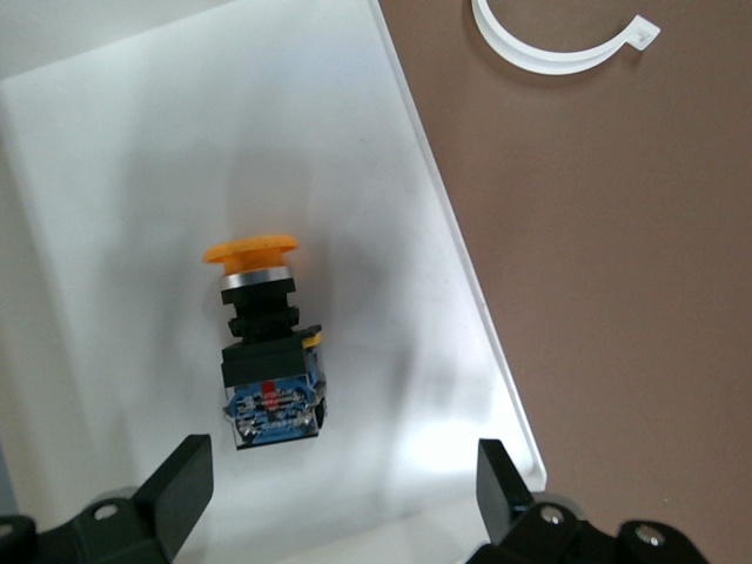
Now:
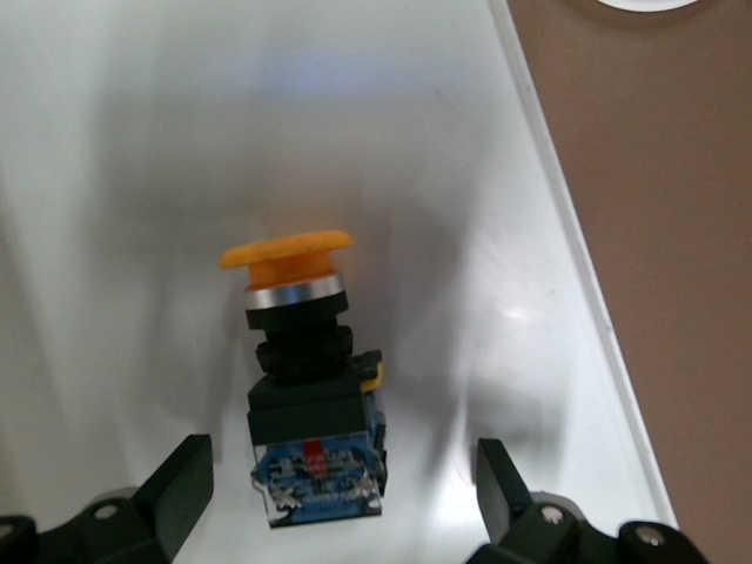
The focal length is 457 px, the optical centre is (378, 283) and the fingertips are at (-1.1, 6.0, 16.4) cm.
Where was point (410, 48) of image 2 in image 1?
[342, 110]
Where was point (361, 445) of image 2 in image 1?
[303, 384]
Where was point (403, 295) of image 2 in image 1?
[338, 284]
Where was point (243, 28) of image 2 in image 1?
[228, 105]
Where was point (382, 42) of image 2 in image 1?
[322, 106]
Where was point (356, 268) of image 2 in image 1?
[303, 265]
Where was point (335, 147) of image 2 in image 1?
[288, 178]
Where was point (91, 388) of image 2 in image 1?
[98, 360]
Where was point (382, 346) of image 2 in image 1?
[322, 322]
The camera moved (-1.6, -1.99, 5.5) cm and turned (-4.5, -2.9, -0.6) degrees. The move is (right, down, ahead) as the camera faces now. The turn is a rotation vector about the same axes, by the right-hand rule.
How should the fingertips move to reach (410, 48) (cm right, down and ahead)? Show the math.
Same point in image 1: (342, 110)
Lens distortion: small
Without the rotation = (342, 110) rotated by (4.5, 2.9, 0.6) degrees = (366, 68)
Parallax in x = 366 - 410 = -44 px
Pixels from centre = 366 - 378 = -12 px
Depth = (focal length × move right - pixels from centre × move ahead) / parallax = (457 × (-1.6) - (-12) × 5.5) / (-44) = (-731.2 - (-66)) / (-44) = -665.2 / (-44) = 15.1 cm
Right of the camera = (x - centre x) × depth / focal length = (410 - 378) × 15.1 / 457 = 1.1 cm
Down from the camera = (y - centre y) × depth / focal length = (48 - 283) × 15.1 / 457 = -7.8 cm
From the fingertips = (right, down, depth) - fingertips = (1.1, -7.8, 15.1) - (-1.1, 6.0, 16.4) = (2.2, -13.8, -1.3) cm
If I closed now, would that point be between the fingertips? no
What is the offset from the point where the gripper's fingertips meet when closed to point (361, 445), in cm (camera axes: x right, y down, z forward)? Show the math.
Same point in image 1: (303, 384)
Lens distortion: small
Without the rotation = (303, 384) rotated by (4.5, 2.9, 0.6) degrees = (327, 346)
Parallax in y = 346 - 445 = -99 px
Pixels from centre = 346 - 283 = 63 px
Depth = (focal length × move down - pixels from centre × move ahead) / parallax = (457 × (-1.99) - 63 × 5.5) / (-99) = (-909.43 - 346.5) / (-99) = -1255.93 / (-99) = 12.7 cm
Right of the camera = (x - centre x) × depth / focal length = (361 - 378) × 12.7 / 457 = -0.5 cm
Down from the camera = (y - centre y) × depth / focal length = (445 - 283) × 12.7 / 457 = 4.5 cm
From the fingertips = (right, down, depth) - fingertips = (-0.5, 4.5, 12.7) - (-1.1, 6.0, 16.4) = (0.6, -1.5, -3.7) cm
If I closed now, would that point be between the fingertips? no
